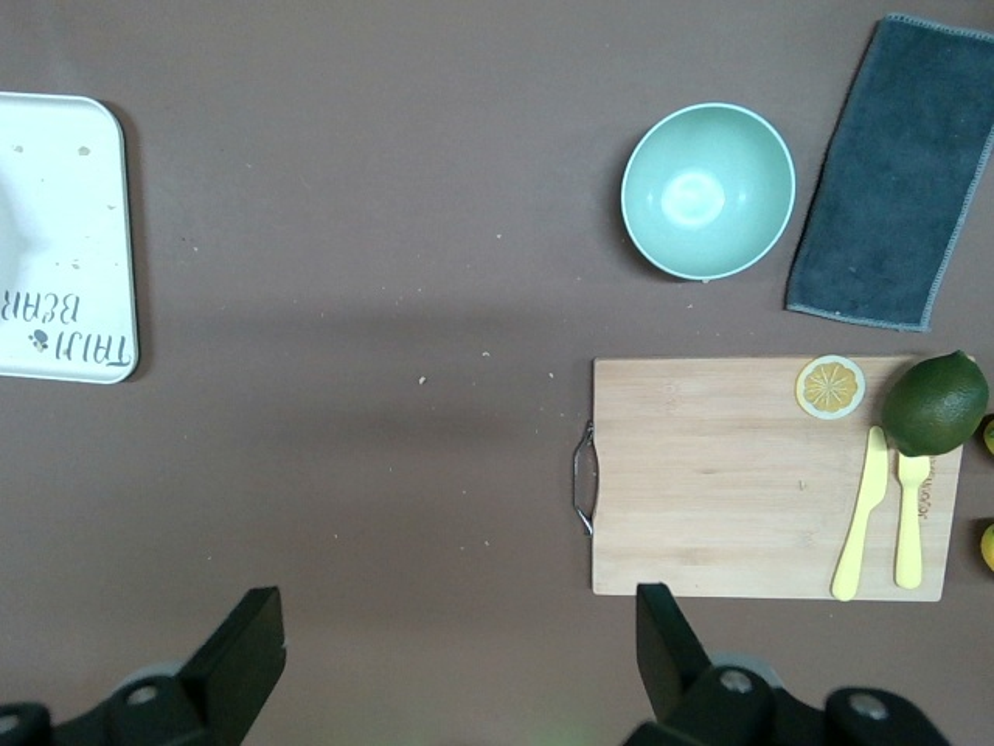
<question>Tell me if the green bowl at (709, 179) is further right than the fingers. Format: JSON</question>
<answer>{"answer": true}</answer>
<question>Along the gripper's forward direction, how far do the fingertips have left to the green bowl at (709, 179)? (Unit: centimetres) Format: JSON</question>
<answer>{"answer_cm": 36.0}</answer>
